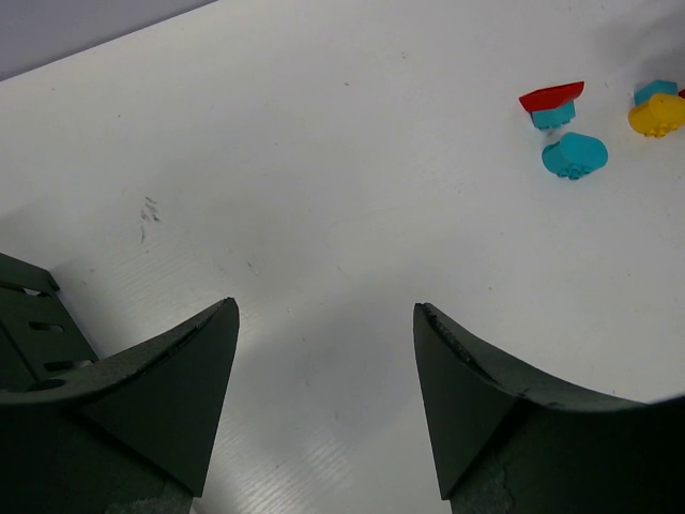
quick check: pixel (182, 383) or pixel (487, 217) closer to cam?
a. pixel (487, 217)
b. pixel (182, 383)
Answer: b. pixel (182, 383)
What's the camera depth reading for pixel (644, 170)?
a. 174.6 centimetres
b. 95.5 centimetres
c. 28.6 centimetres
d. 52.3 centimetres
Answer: d. 52.3 centimetres
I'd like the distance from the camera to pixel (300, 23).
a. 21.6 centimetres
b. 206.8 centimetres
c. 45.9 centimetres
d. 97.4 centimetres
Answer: c. 45.9 centimetres
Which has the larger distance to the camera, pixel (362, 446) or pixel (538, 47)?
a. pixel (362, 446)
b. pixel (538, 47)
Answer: b. pixel (538, 47)
